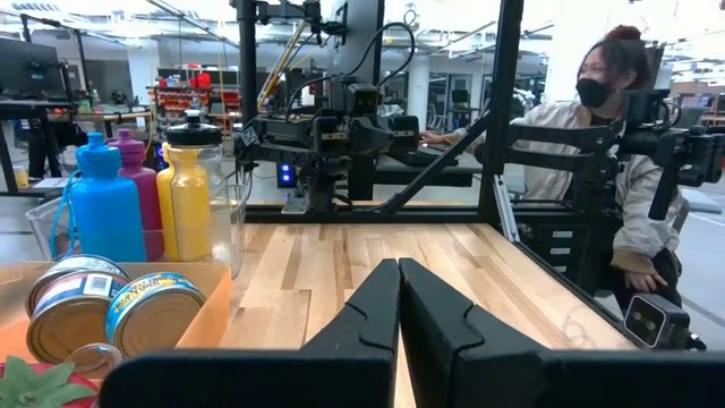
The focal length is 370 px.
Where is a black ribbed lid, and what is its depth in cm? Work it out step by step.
Position in the image: (195, 134)
Opposite edges: (170, 128), (218, 128)
Apparent size = 218 - 170 = 48 px
Actual size ≈ 5.8 cm
Distance from the camera = focal length × actual size / apparent size = 370 × 5.8 / 48 = 44.7 cm
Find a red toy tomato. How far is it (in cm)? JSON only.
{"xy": [84, 381], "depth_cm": 18.4}
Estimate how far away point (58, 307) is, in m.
0.311
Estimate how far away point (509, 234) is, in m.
0.712
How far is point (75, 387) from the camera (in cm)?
17.8
